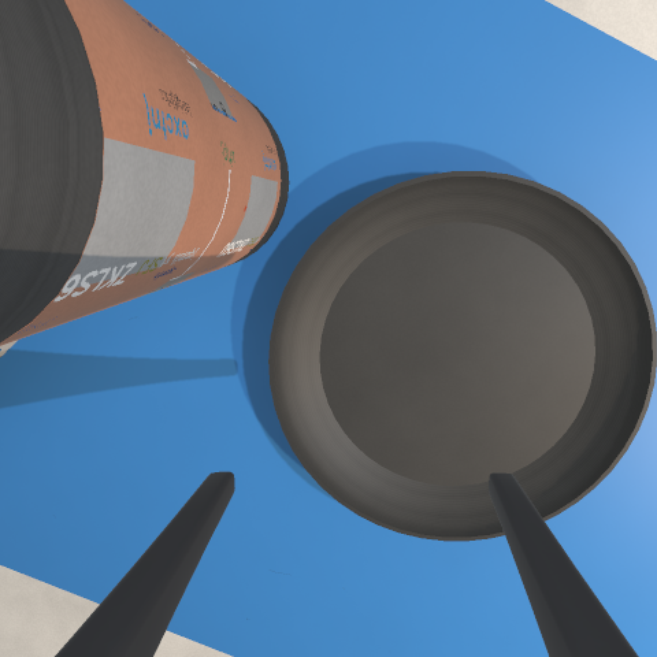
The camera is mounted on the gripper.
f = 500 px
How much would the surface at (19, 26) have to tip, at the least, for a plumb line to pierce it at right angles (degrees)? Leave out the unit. 90
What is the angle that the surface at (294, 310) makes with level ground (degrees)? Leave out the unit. 42
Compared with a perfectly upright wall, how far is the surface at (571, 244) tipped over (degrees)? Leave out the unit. 57
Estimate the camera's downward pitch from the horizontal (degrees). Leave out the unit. 75
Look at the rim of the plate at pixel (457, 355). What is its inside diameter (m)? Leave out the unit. 0.14
